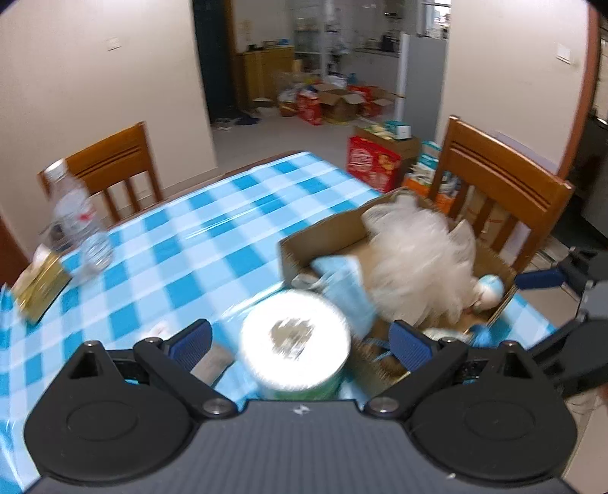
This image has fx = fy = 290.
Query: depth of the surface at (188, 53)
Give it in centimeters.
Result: 140.9 centimeters or so.
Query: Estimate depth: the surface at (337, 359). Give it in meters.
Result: Roughly 0.223 meters from the viewpoint.
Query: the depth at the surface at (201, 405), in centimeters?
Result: Roughly 5.7 centimeters.
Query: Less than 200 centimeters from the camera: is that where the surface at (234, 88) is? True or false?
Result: false
